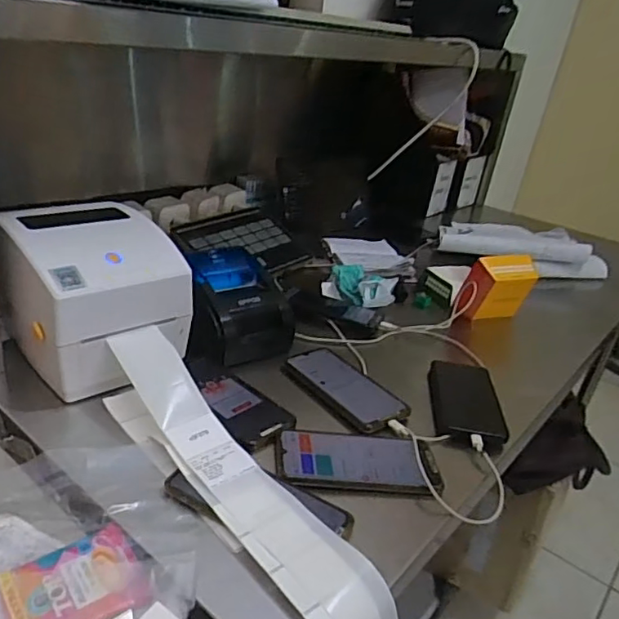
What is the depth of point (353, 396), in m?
0.721
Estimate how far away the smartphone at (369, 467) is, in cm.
59.6
